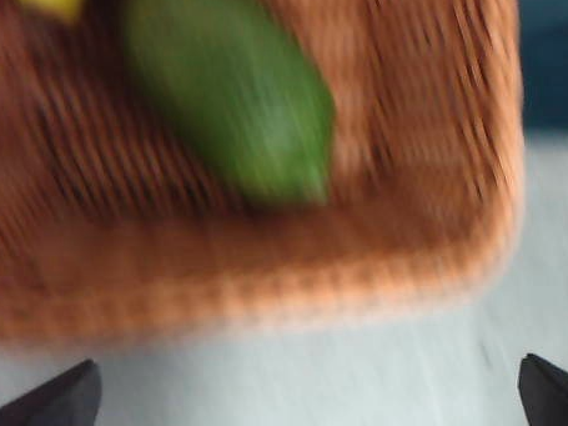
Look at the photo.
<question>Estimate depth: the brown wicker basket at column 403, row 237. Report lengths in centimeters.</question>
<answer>It's about 20.7 cm away.</answer>
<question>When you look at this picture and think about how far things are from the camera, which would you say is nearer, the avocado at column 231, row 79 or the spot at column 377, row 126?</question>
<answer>The avocado at column 231, row 79 is closer to the camera.</answer>
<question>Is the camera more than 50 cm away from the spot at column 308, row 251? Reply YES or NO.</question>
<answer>NO.</answer>
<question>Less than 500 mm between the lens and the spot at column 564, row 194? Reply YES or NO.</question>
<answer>YES.</answer>
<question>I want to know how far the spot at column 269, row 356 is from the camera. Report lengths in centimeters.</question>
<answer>I'd estimate 24.8 cm.</answer>
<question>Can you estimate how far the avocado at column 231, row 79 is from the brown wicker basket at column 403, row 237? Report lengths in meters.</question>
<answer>It comes to 0.084 m.</answer>
